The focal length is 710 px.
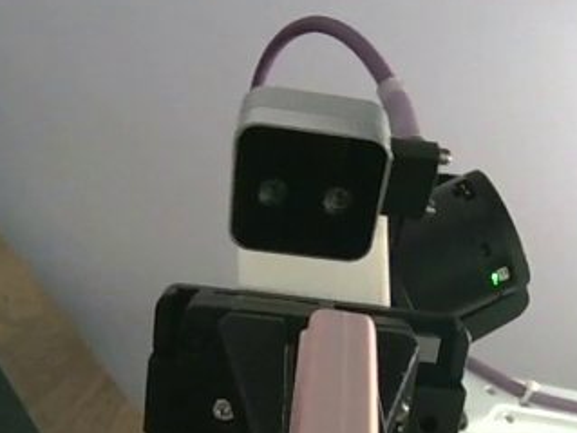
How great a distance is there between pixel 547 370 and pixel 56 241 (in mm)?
552

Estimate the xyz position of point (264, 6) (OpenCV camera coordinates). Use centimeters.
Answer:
(-2.2, -20.5, 73.3)

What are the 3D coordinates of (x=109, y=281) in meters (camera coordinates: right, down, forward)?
(-0.194, 0.072, 0.784)

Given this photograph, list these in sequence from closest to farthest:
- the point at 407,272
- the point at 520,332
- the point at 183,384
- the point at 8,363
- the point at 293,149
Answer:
the point at 293,149
the point at 183,384
the point at 407,272
the point at 8,363
the point at 520,332

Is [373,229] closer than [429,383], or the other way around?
[373,229]

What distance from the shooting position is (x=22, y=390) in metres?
0.612

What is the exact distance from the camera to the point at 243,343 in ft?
0.631

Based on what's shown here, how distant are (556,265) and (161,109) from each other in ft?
1.458

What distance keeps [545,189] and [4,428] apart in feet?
1.818

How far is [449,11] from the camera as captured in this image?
71.4 centimetres

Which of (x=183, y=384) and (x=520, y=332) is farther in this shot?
(x=520, y=332)

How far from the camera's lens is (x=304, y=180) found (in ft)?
0.658

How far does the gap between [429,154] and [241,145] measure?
0.056 m

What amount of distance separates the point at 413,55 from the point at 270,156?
56.1 cm

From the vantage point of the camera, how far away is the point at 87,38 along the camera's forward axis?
0.756m

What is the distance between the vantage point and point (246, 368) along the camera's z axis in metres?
0.184

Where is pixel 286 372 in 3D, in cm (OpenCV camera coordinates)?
(0.0, 4.1, 18.2)

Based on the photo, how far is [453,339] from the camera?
225 millimetres

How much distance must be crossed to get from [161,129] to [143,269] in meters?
0.149

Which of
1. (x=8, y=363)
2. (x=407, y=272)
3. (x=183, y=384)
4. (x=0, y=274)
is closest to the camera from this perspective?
(x=183, y=384)

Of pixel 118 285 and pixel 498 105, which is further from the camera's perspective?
pixel 118 285

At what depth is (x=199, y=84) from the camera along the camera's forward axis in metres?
0.750

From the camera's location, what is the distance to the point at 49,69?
2.503ft
